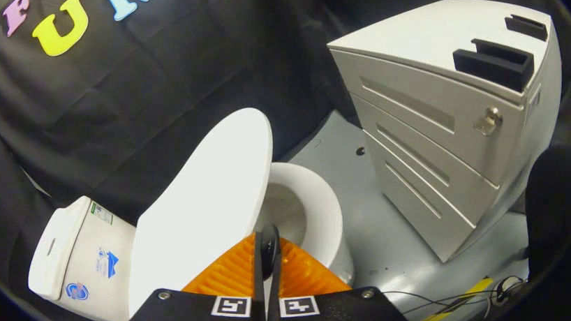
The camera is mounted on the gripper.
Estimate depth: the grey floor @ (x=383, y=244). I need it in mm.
Somewhere near 549 mm.

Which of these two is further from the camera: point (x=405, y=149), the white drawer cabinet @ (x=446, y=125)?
Point (x=405, y=149), by depth.

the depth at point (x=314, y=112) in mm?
Depth: 1174 mm.

